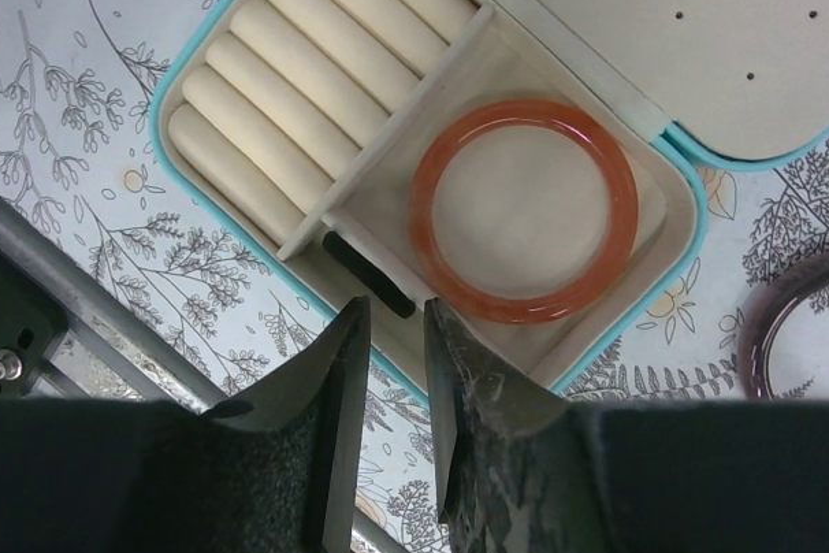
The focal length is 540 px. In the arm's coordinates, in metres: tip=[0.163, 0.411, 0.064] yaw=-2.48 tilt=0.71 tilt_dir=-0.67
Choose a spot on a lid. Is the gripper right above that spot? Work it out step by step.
Lid: at (703, 2)
Going straight down, the gripper lands at: (413, 284)
Error right in the picture ≈ 0.080 m
Error up in the picture ≈ 0.083 m
Picture right, in the arm's axes = (cos(yaw), sin(yaw)) = (cos(-2.48), sin(-2.48)) = (-0.789, -0.614)
Picture up, in the arm's axes = (-sin(yaw), cos(yaw)) = (0.614, -0.789)
Move = error right × picture right + error up × picture up = 0.080 × (-0.789, -0.614) + 0.083 × (0.614, -0.789) = (-0.012, -0.115) m
New position = tip + move = (0.163, 0.411) + (-0.012, -0.115) = (0.151, 0.296) m
Length of the move = √((-0.012)² + (-0.115)²) = 0.116 m
Lined up (within 0.02 m)? 0.116 ≥ 0.02, so no
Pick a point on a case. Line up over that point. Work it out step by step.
Case: at (673, 22)
Going straight down, the gripper lands at: (413, 284)
Error right in the picture ≈ 0.072 m
Error up in the picture ≈ 0.078 m
Picture right, in the arm's axes = (cos(yaw), sin(yaw)) = (cos(-2.48), sin(-2.48)) = (-0.789, -0.614)
Picture up, in the arm's axes = (-sin(yaw), cos(yaw)) = (0.614, -0.789)
Move = error right × picture right + error up × picture up = 0.072 × (-0.789, -0.614) + 0.078 × (0.614, -0.789) = (-0.009, -0.106) m
New position = tip + move = (0.163, 0.411) + (-0.009, -0.106) = (0.154, 0.305) m
Length of the move = √((-0.009)² + (-0.106)²) = 0.106 m
Lined up before moving (within 0.02 m)? 0.106 ≥ 0.02, so no
